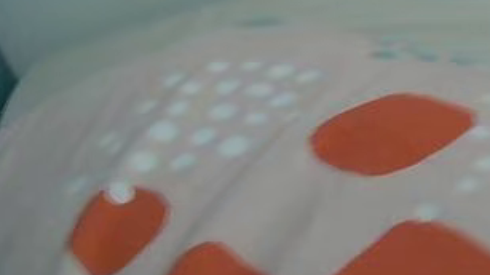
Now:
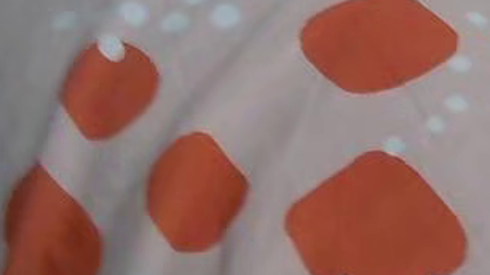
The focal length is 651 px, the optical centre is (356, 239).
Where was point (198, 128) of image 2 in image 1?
[209, 239]
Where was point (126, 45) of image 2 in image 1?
[135, 188]
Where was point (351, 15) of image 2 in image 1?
[360, 117]
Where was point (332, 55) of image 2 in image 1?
[345, 150]
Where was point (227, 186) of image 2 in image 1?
out of view
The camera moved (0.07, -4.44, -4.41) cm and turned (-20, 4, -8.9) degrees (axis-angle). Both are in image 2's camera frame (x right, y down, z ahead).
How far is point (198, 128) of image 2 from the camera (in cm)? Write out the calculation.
In image 1: (209, 239)
Lens distortion: small
Corrected for the turn = (209, 239) rotated by (20, -4, 8.9) degrees = (168, -29)
Shift in y = -29 - 128 = -157 px
Pixels from centre = -29 - 239 = -268 px
Depth = (focal length * move down - pixels from centre * move ahead) / shift = (651 * (-4.44) - (-268) * (-4.41)) / (-157) = (-2890.44 - 1181.88) / (-157) = -4072.32 / (-157) = 25.9 cm
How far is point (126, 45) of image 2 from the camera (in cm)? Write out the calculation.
In image 1: (135, 188)
Lens distortion: small
Corrected for the turn = (135, 188) rotated by (20, -4, 8.9) degrees = (87, -106)
Shift in y = -106 - 45 = -151 px
Pixels from centre = -106 - 239 = -345 px
Depth = (focal length * move down - pixels from centre * move ahead) / shift = (651 * (-4.44) - (-345) * (-4.41)) / (-151) = (-2890.44 - 1521.45) / (-151) = -4411.89 / (-151) = 29.2 cm
